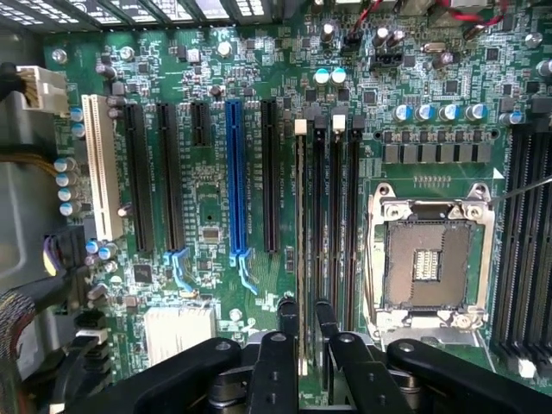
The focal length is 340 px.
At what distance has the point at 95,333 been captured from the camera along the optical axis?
0.751 feet

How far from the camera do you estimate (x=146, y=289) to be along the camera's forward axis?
0.23m

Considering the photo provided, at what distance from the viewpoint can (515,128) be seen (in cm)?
18.9

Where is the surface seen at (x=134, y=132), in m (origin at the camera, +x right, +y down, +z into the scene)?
(-0.083, -0.046, 0.198)

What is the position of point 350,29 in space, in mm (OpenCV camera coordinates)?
(42, -101, 187)

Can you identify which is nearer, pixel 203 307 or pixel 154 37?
pixel 154 37

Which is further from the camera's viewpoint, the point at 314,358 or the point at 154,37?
the point at 314,358

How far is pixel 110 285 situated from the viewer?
227 mm

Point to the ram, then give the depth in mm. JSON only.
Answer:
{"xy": [301, 224], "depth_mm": 208}

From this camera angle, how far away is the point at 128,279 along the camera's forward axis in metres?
0.23

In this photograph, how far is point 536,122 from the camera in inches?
6.92

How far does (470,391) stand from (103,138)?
206 millimetres

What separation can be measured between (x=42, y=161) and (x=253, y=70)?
0.14 m

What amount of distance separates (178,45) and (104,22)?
4.1 cm

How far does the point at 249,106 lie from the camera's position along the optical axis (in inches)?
7.85

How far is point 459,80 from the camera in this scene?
190mm

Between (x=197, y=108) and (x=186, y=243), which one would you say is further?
(x=186, y=243)

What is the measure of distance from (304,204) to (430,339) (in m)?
0.12
